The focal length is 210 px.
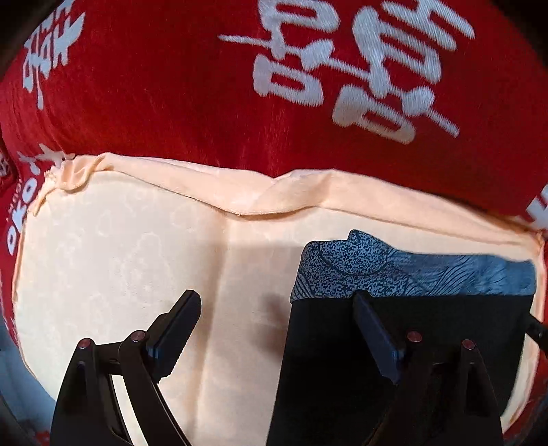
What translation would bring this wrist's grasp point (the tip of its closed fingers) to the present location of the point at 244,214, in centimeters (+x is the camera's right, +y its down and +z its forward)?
(-2.7, -4.9, 4.5)

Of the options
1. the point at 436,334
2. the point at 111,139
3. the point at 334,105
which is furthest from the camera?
the point at 111,139

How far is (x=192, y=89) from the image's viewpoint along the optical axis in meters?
0.12

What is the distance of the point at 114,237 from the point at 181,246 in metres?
0.08

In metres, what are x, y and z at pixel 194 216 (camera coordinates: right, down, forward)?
(-0.077, -0.014, 0.190)

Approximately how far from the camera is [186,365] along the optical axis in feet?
0.53

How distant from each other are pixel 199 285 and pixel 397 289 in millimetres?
162

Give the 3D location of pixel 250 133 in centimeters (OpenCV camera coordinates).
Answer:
(-2.0, -7.6, 15.0)

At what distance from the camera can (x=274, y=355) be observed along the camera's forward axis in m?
0.16

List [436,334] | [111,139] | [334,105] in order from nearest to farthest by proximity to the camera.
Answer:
1. [436,334]
2. [334,105]
3. [111,139]

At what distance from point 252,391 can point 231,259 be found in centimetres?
12.8

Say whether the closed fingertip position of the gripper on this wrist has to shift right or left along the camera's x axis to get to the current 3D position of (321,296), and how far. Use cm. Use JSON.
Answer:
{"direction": "right", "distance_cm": 2.5}

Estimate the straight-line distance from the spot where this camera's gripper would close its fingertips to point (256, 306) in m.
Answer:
0.06

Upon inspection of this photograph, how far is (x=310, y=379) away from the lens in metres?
0.09

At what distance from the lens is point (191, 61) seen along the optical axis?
9.8 centimetres

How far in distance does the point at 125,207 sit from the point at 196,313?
0.520 ft

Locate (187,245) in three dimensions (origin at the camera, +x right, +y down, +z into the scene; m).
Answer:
(-0.083, 0.013, 0.185)

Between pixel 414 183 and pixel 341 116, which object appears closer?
pixel 341 116

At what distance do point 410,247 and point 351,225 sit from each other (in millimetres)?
63

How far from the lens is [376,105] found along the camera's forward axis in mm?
100

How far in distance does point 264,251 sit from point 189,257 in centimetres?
7.0

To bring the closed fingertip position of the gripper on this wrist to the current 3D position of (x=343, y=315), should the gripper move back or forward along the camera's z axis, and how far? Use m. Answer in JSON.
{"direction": "back", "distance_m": 0.026}

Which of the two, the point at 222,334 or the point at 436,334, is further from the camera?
the point at 222,334

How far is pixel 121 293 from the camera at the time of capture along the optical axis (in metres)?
0.16

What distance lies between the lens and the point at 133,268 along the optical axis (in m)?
0.17

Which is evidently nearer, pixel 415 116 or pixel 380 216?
pixel 415 116

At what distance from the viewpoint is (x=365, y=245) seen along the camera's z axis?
120 mm
